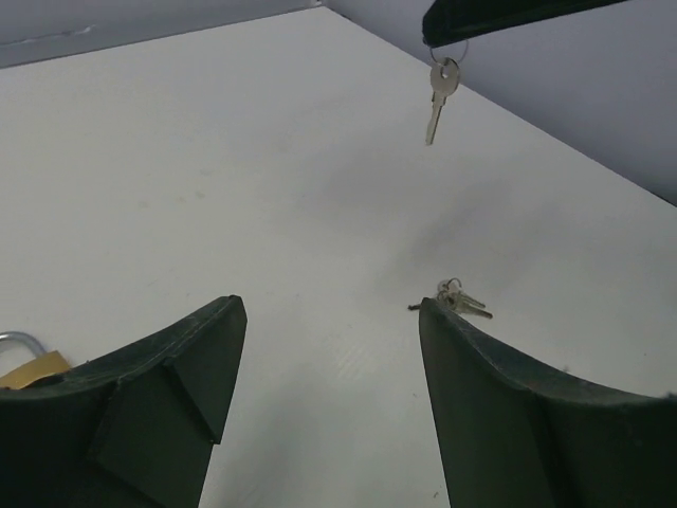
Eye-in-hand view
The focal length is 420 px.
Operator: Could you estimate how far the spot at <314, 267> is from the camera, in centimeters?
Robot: 34.6 cm
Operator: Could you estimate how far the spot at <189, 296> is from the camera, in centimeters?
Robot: 30.2 cm
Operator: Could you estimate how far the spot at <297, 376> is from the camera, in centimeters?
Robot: 28.2 cm
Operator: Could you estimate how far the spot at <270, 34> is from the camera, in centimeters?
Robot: 60.8 cm
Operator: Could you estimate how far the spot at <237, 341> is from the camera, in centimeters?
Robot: 14.1 cm
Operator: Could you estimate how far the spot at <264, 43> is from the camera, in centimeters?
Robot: 58.6 cm
